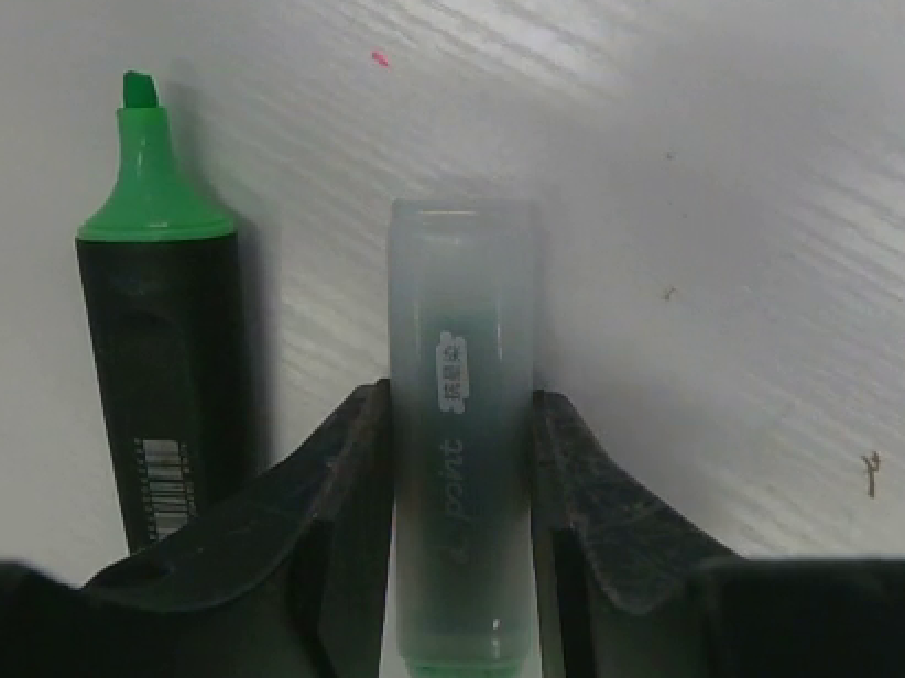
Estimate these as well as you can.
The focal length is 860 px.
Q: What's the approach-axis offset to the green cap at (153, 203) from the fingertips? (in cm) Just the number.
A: 1.9
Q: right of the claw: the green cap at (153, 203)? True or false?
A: false
